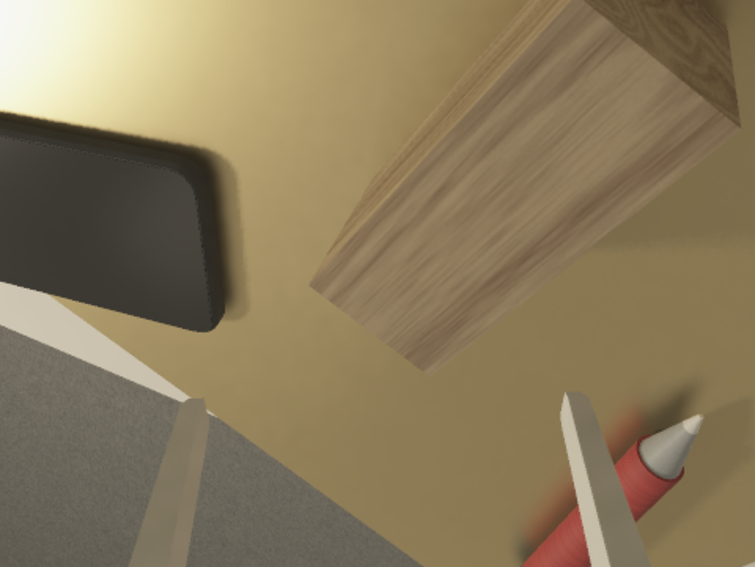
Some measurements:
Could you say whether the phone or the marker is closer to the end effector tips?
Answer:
the marker
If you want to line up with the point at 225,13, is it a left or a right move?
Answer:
left
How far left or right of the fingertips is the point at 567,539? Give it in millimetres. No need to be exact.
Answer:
right by 66 mm
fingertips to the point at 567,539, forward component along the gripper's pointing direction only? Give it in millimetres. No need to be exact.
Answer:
50 mm
